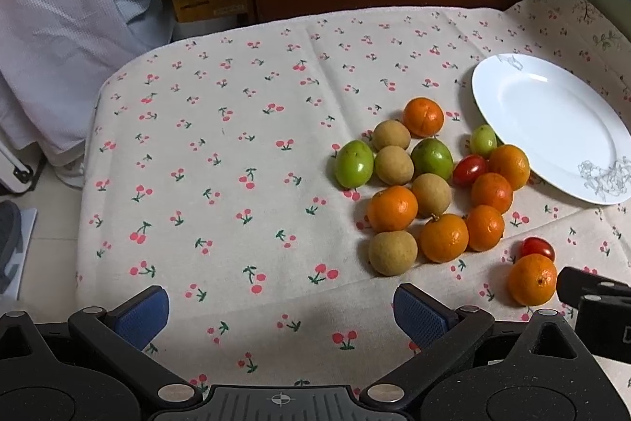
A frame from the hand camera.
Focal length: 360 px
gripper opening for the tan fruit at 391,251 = 2.9 cm.
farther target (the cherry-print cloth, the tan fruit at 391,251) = The cherry-print cloth.
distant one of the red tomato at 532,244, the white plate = The white plate.
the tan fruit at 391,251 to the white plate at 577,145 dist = 24.2 cm.
